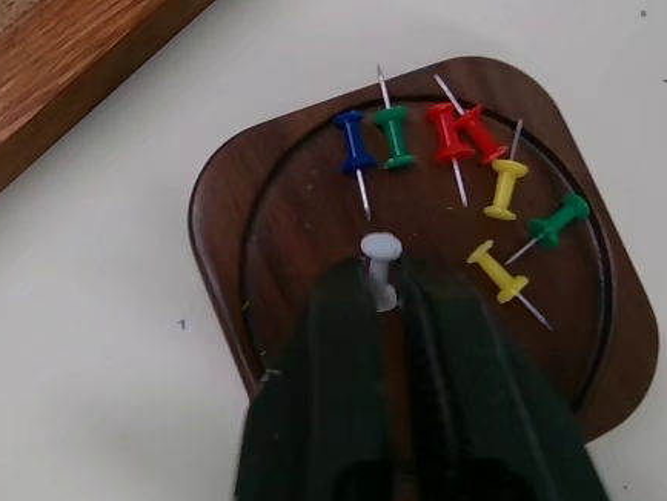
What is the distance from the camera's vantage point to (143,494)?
130 millimetres

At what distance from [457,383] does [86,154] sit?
0.110 meters

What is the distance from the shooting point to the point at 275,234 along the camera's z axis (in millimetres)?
134

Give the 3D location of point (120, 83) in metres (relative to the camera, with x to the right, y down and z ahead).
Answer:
(-0.052, -0.041, 0.144)

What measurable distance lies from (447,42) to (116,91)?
3.42 inches

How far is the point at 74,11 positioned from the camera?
0.430ft

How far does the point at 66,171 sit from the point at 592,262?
0.126m

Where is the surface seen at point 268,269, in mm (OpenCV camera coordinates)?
(-14, 4, 132)

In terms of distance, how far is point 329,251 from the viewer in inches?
5.34

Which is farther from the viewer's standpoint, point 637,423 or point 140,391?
point 637,423

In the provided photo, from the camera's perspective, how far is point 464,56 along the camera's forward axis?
14.9 cm

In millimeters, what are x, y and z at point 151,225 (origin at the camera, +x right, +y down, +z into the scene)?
(-43, -6, 140)

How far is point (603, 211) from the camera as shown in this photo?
0.148 metres

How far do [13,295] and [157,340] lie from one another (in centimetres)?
3.3

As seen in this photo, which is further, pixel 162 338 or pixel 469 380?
pixel 162 338

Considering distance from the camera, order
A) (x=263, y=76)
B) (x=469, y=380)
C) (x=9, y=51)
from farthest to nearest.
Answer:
(x=263, y=76) → (x=9, y=51) → (x=469, y=380)

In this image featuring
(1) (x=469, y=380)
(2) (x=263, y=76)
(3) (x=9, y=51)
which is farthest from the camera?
(2) (x=263, y=76)

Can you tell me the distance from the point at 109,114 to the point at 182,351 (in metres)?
0.059

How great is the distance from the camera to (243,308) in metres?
0.130

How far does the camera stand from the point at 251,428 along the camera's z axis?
6.6 cm

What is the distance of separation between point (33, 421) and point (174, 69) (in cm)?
8.7

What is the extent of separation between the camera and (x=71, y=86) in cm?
12.9

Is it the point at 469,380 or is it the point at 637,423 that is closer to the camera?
the point at 469,380
